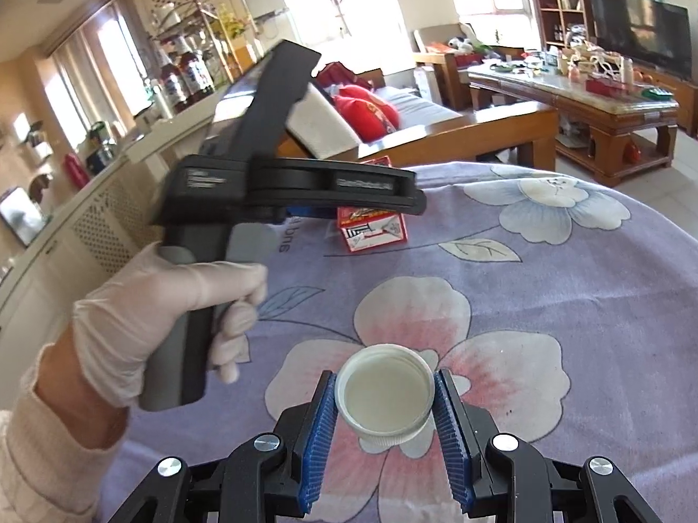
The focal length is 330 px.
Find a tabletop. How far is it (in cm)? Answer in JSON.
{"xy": [644, 320], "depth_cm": 14.4}
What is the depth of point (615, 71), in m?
1.14
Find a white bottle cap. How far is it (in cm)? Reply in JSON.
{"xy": [383, 394], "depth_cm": 11.3}
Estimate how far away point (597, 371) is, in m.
0.14
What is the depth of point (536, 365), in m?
0.15
